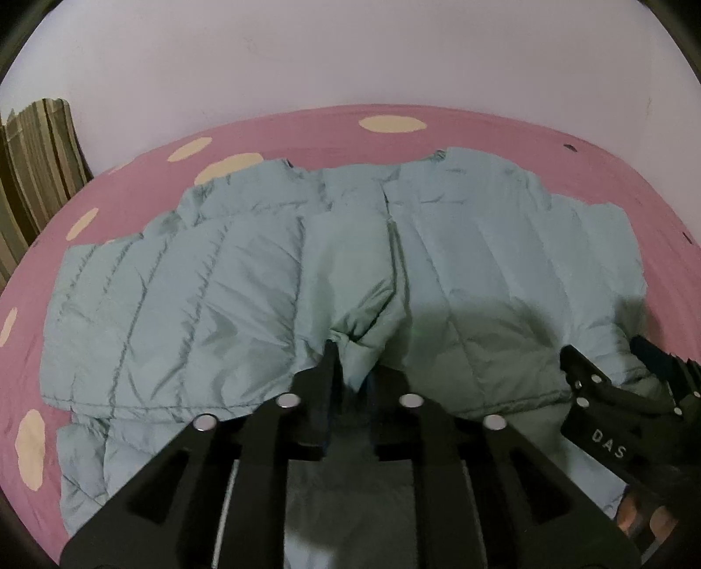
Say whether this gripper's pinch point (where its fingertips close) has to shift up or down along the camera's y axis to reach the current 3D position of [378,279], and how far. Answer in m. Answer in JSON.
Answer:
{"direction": "up", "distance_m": 0.038}

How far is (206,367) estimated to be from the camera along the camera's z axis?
12.6 centimetres

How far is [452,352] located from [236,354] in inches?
4.34

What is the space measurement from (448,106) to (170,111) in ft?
2.302

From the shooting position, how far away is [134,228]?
0.873 ft

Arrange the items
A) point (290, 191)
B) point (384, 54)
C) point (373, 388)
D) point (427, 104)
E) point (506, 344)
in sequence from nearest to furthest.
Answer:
1. point (373, 388)
2. point (506, 344)
3. point (290, 191)
4. point (384, 54)
5. point (427, 104)

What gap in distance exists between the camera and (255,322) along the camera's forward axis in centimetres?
14.2

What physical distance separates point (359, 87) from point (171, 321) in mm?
568

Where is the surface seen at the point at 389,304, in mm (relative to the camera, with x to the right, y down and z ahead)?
(19, 9, 129)

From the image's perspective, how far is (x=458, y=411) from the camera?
10.6cm

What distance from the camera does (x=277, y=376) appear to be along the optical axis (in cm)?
12.3

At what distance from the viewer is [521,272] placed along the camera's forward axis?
0.156 metres

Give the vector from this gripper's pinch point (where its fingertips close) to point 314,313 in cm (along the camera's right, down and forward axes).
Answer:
(-1.8, -2.0, 0.7)

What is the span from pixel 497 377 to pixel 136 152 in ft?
3.220

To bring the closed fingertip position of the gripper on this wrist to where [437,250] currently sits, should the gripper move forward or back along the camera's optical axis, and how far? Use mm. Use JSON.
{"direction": "forward", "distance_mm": 39}

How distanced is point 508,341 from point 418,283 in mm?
60

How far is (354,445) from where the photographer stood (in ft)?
0.321

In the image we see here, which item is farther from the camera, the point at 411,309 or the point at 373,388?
the point at 411,309

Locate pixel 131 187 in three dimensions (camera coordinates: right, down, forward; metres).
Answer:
(-0.423, -0.188, 0.372)

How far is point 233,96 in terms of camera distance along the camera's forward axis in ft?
1.586

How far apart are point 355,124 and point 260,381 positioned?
414 millimetres

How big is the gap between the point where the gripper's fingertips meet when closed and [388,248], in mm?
64

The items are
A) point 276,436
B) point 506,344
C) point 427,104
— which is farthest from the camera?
point 427,104

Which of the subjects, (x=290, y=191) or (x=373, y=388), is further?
(x=290, y=191)

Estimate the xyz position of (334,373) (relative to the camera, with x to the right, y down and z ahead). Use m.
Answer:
(-0.005, 0.031, 0.091)

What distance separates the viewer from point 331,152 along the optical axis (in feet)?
1.038

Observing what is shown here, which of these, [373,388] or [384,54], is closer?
[373,388]
